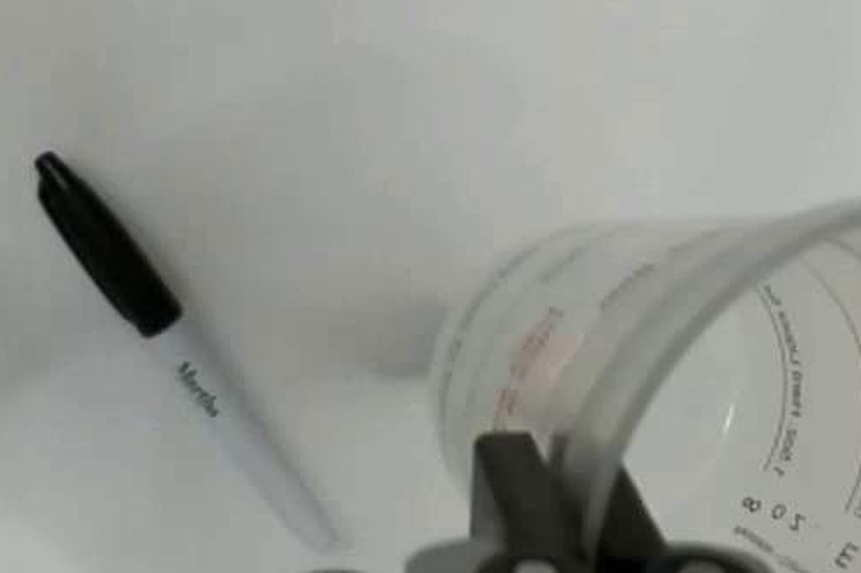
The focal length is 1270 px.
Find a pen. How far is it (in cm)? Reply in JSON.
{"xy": [103, 248], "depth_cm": 33.2}
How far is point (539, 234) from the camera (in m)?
0.354
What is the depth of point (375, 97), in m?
0.334
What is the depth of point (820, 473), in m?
0.247
